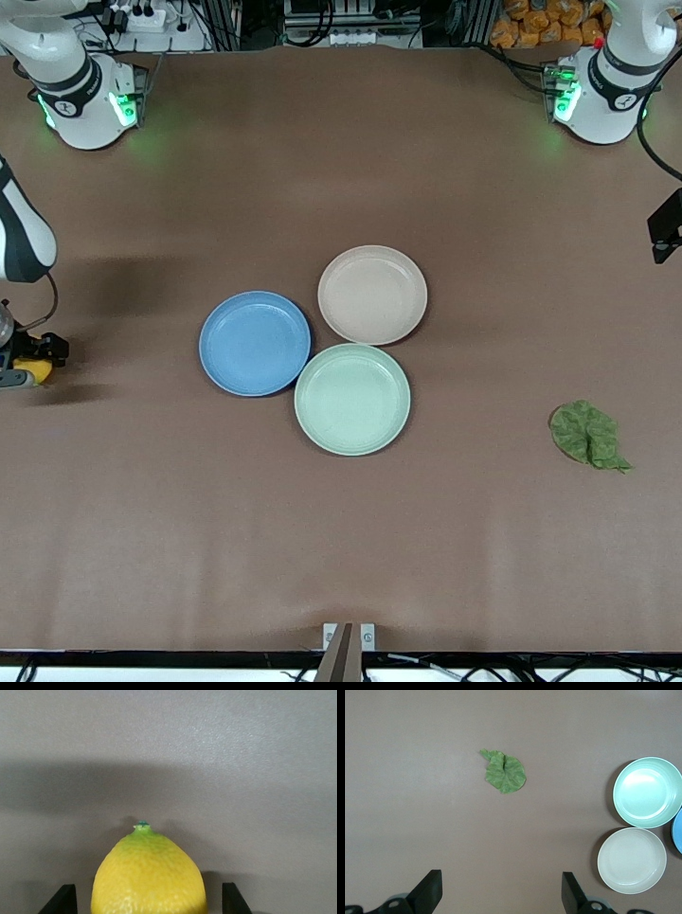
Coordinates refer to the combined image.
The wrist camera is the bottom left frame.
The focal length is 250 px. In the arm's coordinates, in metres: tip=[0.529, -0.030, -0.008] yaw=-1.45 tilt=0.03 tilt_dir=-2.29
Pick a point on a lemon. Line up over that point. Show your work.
Lemon: pixel (150, 891)
Spot straight below the gripper: (149, 887)
Gap right in the image ≈ 0.003 m
Gap up in the image ≈ 0.026 m
Image right, in the arm's axes = (cos(yaw), sin(yaw)) = (cos(-1.45), sin(-1.45)) = (0.121, -0.993)
Image up, in the arm's axes = (-sin(yaw), cos(yaw)) = (0.993, 0.121)
Move = gap right × image right + gap up × image up = 0.003 × (0.121, -0.993) + 0.026 × (0.993, 0.121) = (0.026, 0.000) m
Goal = tip + move = (0.529, -0.030) + (0.026, 0.000) = (0.555, -0.030) m
Length of the move = √(0.026² + 0.000²) = 0.026 m
Lined up to begin with (within 0.02 m)? 0.026 ≥ 0.02, so no
